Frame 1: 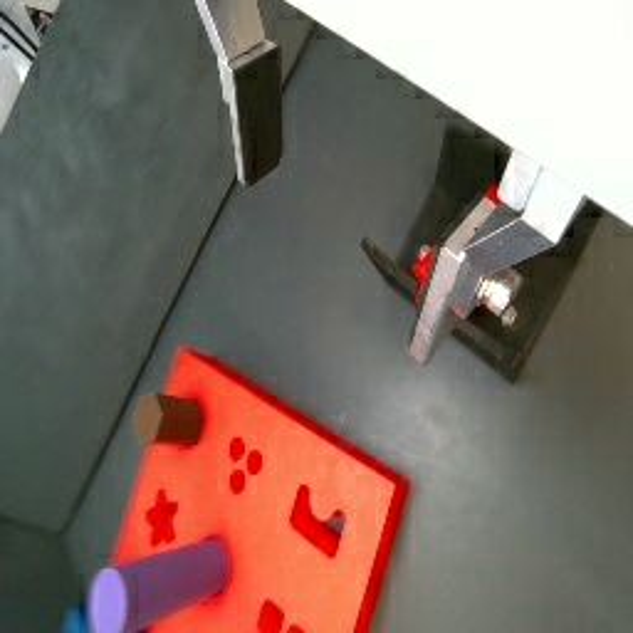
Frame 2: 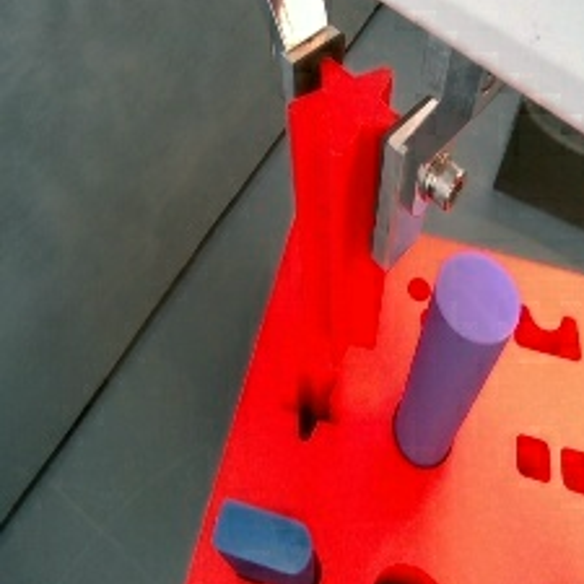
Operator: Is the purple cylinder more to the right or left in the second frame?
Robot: right
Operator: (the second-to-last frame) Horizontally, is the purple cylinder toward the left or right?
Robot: left
